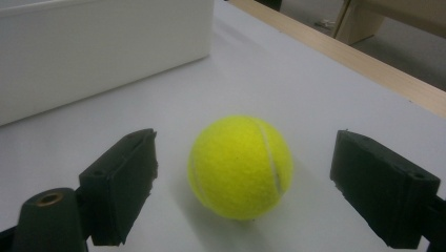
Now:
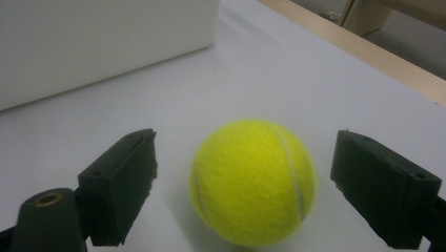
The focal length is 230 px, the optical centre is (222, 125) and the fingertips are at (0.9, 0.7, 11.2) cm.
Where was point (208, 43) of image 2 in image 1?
[204, 54]
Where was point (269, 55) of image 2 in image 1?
[260, 63]
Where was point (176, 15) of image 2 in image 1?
[174, 30]
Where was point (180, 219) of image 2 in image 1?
[181, 204]
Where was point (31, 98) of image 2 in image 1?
[50, 106]
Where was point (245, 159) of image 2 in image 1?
[231, 144]
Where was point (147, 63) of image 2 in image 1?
[150, 73]
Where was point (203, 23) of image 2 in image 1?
[199, 36]
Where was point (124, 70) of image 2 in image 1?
[130, 80]
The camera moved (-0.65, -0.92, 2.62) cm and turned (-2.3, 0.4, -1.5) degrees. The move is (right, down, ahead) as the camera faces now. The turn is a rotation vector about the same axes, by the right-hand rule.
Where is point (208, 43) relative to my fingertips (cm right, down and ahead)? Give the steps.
Same point in image 1: (204, 54)
Lens distortion: small
With the camera's turn undone = (204, 54) rotated by (2.3, -0.4, 1.5) degrees = (204, 43)
Disparity in x = 204 - 208 = -4 px, too small to triangulate
Depth by eye ≈ 25.7 cm
Right of the camera = (x - centre x) · depth / focal length = (208 - 222) · 25.7 / 230 = -1.6 cm
Down from the camera = (y - centre y) · depth / focal length = (43 - 125) · 25.7 / 230 = -9.2 cm
From the fingertips = (right, down, depth) - fingertips = (-1.6, -9.2, 25.7) - (0.9, 0.7, 11.2) = (-2.5, -9.9, 14.5) cm
Between the fingers? no
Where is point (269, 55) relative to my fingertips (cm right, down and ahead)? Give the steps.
Same point in image 1: (260, 63)
Lens distortion: small
With the camera's turn undone = (260, 63) rotated by (2.3, -0.4, 1.5) degrees = (261, 54)
Disparity in x = 261 - 269 = -8 px, too small to triangulate
Depth by eye ≈ 26.5 cm
Right of the camera ≈ 5.5 cm
Down from the camera ≈ -8.2 cm
From the fingertips = (right, down, depth) - fingertips = (5.5, -8.2, 26.5) - (0.9, 0.7, 11.2) = (4.6, -8.9, 15.3) cm
Between the fingers? no
